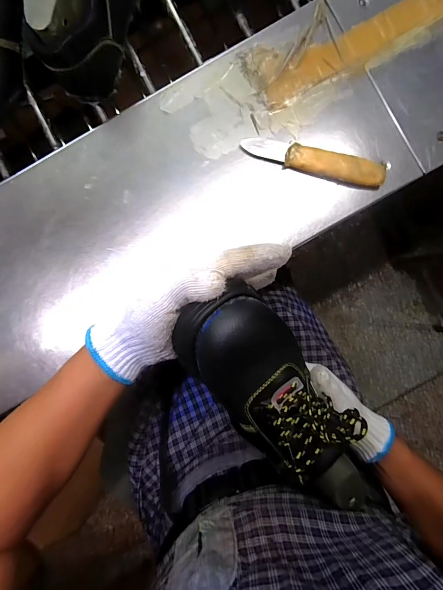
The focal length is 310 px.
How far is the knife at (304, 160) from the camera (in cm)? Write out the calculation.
Edge pixels: (240, 145), (385, 178)
Real span across the line of sight ≈ 16.9 cm
Span in the image = sqrt((385 - 240)^2 + (178 - 145)^2) = 149 px
Depth = focal length * real span / span in the image = 310 * 16.9 / 149 = 35.2 cm
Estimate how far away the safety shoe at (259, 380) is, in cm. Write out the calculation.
Edge pixels: (192, 302), (366, 504)
Real span across the line of sight ≈ 24.5 cm
Span in the image = sqrt((366 - 192)^2 + (504 - 302)^2) = 267 px
Depth = focal length * real span / span in the image = 310 * 24.5 / 267 = 28.4 cm
